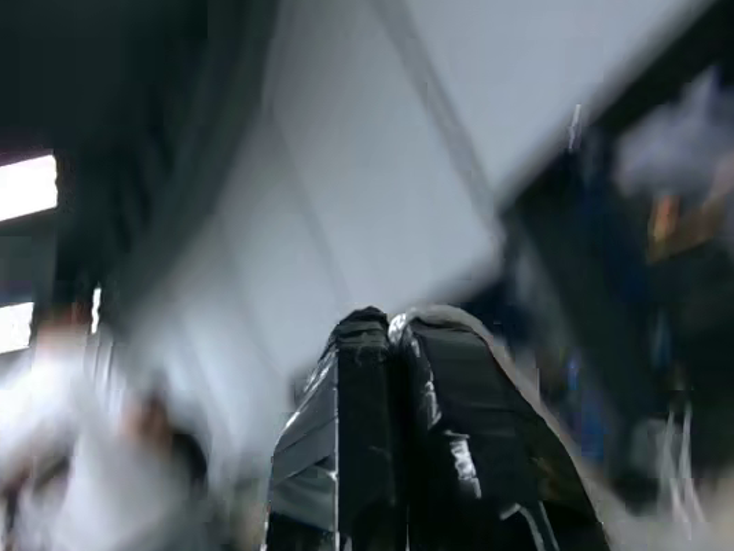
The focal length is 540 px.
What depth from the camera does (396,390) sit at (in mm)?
72

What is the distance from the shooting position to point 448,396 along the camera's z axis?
0.215 ft

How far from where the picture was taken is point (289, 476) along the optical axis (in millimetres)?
61

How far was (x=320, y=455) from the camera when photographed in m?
0.061

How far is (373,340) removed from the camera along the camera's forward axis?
81 millimetres

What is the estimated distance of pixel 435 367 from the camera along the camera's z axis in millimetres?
69

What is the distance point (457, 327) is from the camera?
84 mm
